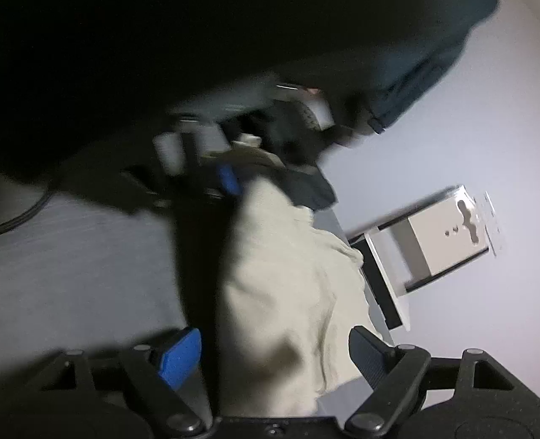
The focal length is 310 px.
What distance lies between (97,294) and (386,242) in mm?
1532

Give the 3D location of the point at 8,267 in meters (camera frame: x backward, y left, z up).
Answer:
(-0.091, 0.104, -0.015)

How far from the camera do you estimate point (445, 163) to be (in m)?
1.385

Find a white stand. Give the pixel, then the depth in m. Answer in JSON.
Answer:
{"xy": [430, 244], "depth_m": 1.399}

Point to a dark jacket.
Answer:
(430, 50)

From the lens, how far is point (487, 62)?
1.181 m

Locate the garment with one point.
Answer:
(291, 303)

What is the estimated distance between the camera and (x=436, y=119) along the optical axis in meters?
1.357

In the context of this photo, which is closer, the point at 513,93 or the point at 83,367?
the point at 83,367

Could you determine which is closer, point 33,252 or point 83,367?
point 83,367

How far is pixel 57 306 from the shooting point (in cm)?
10.4

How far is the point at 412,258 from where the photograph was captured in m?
1.468

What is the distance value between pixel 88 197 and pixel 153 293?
0.206ft

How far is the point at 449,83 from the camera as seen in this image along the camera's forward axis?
1.291 metres

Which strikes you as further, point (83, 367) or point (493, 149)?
point (493, 149)

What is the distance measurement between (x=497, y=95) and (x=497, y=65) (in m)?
0.168

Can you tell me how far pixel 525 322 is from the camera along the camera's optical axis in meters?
1.306

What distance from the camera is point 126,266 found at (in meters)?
0.148

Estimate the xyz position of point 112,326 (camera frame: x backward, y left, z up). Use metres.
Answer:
(-0.124, 0.072, -0.047)

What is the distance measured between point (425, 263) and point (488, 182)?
1.821 ft
